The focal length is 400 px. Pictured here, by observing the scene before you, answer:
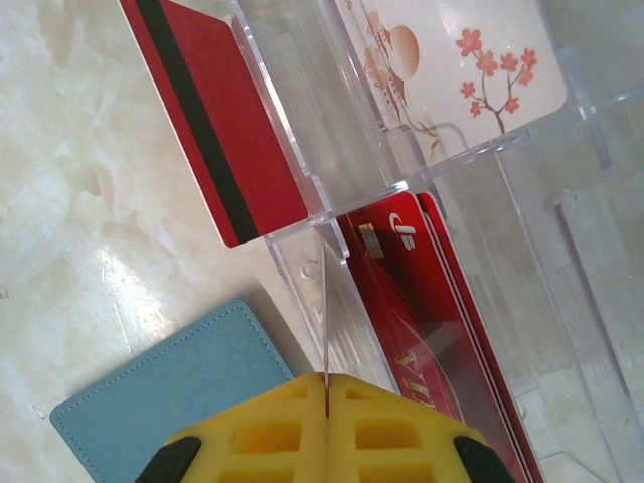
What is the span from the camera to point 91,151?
170 mm

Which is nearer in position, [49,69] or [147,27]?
[147,27]

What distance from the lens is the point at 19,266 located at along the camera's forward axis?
0.579 feet

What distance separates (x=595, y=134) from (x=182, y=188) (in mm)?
172

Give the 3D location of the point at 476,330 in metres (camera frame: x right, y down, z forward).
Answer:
(0.036, 0.020, 0.092)

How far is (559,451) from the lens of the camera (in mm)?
172

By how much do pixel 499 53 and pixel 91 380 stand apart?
0.201 metres

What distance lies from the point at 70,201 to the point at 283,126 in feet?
0.326

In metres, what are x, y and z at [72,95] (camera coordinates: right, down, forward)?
(-0.107, -0.065, 0.168)

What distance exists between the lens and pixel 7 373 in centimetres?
18.1

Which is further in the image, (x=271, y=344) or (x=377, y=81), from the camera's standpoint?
(x=271, y=344)

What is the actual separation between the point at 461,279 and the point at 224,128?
9.1cm

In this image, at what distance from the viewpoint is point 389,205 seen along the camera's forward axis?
4.00 inches

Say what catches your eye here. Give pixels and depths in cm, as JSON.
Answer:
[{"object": "card holder", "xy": [171, 392], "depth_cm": 17.0}, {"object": "worktop", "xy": [91, 151], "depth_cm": 17.0}]

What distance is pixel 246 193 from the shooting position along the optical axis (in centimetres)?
13.2

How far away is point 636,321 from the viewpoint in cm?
16.5

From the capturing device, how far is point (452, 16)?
8.3cm

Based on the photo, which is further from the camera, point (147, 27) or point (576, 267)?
point (576, 267)
